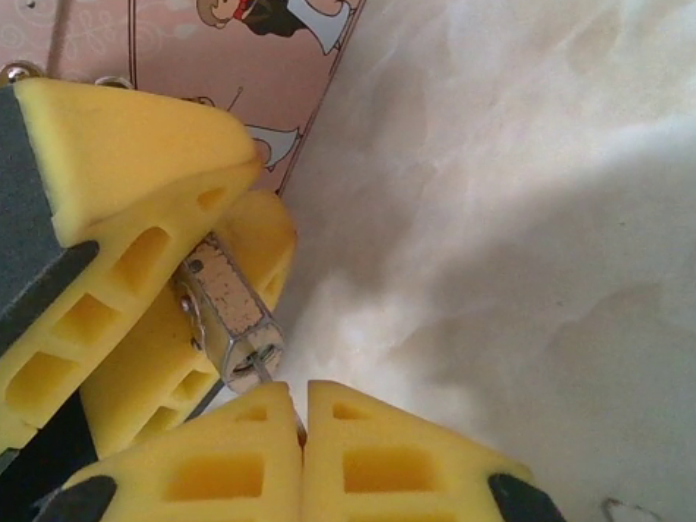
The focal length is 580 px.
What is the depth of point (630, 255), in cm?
7.6
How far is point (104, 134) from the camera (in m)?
0.087
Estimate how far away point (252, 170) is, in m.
0.103
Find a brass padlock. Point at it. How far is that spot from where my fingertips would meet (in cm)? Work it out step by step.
Where the fingertips would meet: at (298, 413), depth ≈ 9.3 cm
Brass padlock: at (224, 295), depth ≈ 10.3 cm
Ahead = object depth − fingertip depth = 10.3 − 9.3 = 1.0 cm
Right of the fingertips ≈ -1.3 cm
Down from the fingertips ≈ -1.8 cm
Distance = √(ahead² + right² + down²) = √(1.0² + (-1.3)² + (-1.8)²) = 2.4 cm
